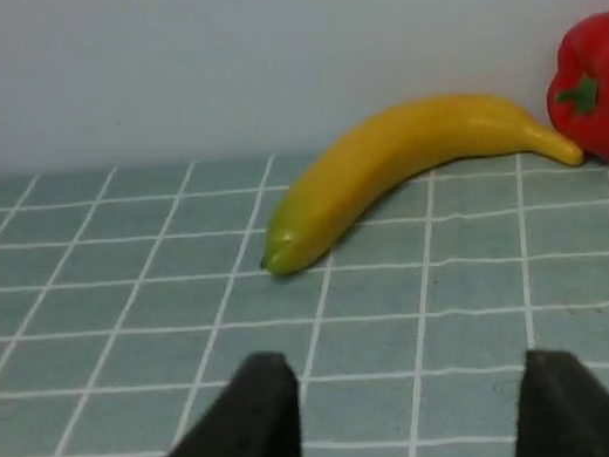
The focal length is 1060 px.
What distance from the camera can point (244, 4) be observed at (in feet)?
1.868

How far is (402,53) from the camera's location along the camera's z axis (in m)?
0.573

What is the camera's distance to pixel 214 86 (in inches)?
23.70

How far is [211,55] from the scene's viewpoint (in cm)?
59.0

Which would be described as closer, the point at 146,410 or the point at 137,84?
the point at 146,410

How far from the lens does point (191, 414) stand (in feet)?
1.378

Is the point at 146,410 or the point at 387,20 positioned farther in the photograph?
the point at 387,20

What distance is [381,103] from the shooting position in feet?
1.947

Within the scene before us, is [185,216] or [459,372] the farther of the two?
[185,216]

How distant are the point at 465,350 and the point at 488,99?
195mm

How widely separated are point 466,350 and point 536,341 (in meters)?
0.028

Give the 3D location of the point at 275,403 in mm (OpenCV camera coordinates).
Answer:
(-3, 17, 102)

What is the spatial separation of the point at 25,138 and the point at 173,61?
0.108 meters

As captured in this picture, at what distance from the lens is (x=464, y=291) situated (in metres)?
0.450

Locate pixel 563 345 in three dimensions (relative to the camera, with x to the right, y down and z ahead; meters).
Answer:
(0.101, 0.045, 0.407)

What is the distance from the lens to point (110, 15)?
58.4cm

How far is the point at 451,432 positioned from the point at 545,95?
26.2 cm

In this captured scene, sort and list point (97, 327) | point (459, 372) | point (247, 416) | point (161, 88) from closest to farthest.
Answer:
point (247, 416) → point (459, 372) → point (97, 327) → point (161, 88)

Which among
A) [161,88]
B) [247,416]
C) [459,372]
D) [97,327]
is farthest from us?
[161,88]

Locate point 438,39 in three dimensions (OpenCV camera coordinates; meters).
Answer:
(0.073, -0.103, 0.566)

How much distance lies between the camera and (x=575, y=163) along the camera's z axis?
0.529 meters

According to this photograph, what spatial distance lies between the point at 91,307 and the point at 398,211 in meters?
0.153

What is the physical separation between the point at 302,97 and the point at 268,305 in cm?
16.6
